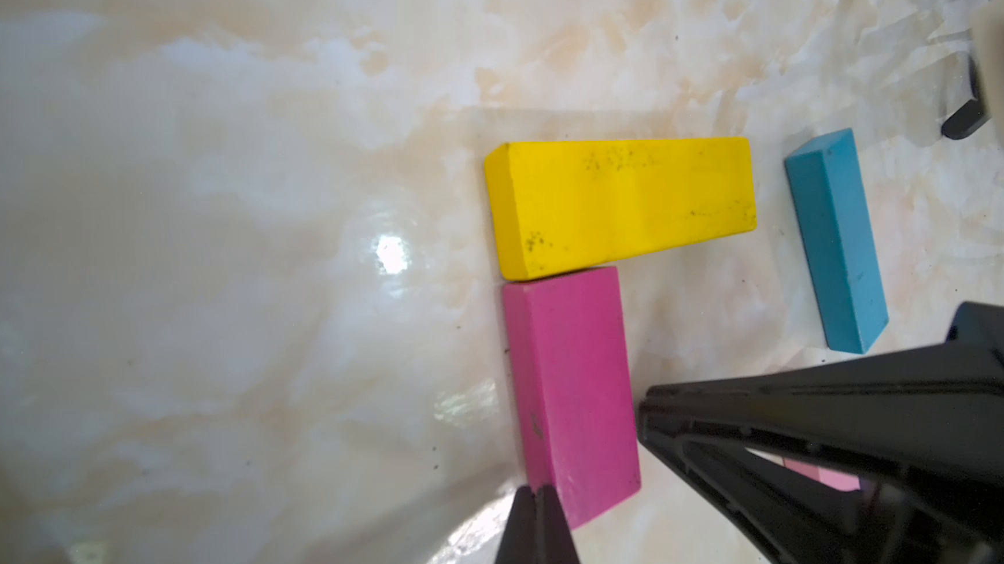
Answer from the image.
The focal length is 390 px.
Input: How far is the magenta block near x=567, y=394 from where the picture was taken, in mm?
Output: 95 mm
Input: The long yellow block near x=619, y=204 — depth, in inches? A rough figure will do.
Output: 4 in
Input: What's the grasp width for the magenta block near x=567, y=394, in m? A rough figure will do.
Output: 0.03 m
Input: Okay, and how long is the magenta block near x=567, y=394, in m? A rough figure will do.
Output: 0.06 m
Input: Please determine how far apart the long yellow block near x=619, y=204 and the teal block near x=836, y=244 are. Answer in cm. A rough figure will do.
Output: 12 cm
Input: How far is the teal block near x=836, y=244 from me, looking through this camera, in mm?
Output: 162 mm
